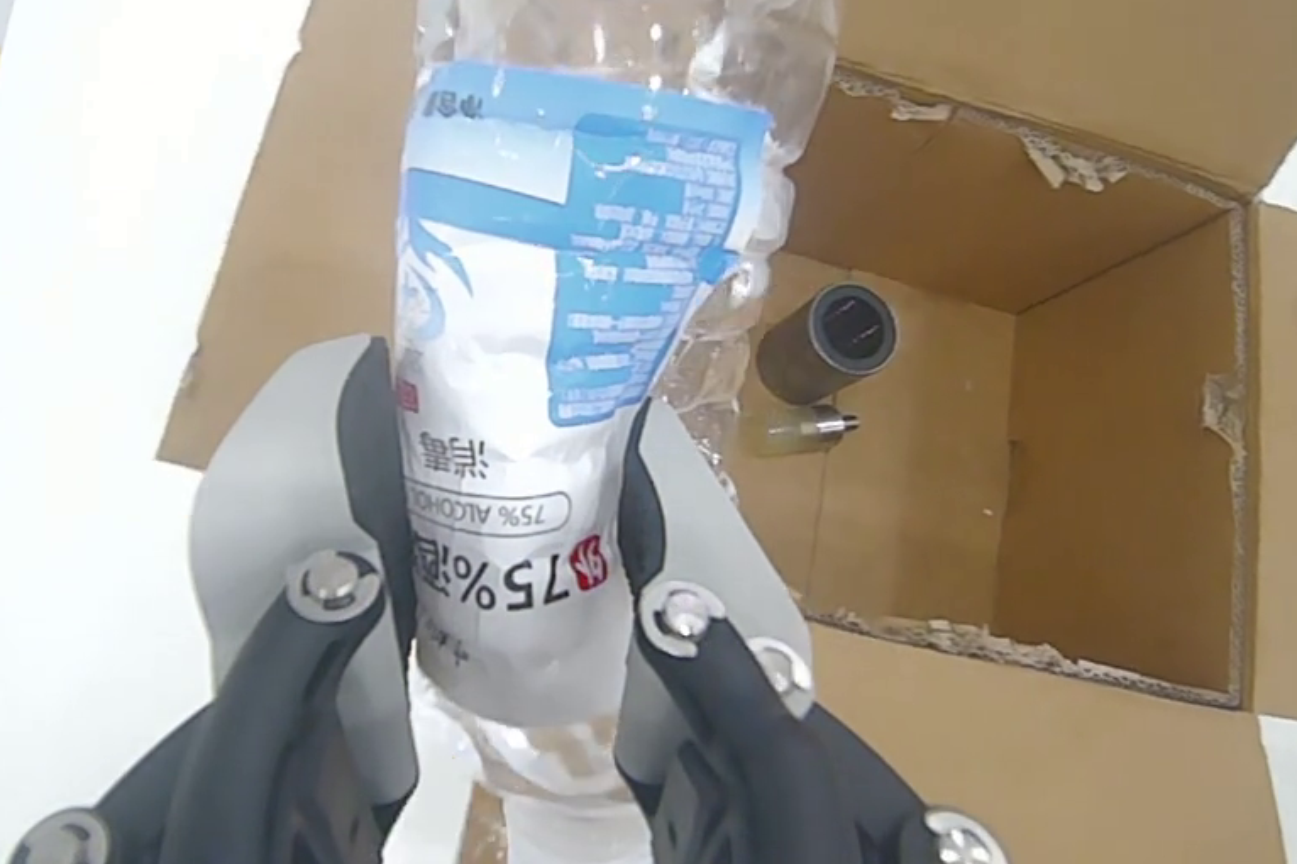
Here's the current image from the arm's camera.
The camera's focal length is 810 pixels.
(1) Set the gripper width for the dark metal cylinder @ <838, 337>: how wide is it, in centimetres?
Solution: roughly 4.7 centimetres
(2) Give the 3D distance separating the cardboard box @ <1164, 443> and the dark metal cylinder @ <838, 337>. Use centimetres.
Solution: roughly 16.0 centimetres
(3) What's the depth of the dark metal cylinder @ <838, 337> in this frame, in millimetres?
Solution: roughly 448 millimetres
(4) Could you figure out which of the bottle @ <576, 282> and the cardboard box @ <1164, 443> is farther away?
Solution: the cardboard box
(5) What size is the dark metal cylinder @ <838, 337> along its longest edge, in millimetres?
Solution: roughly 80 millimetres
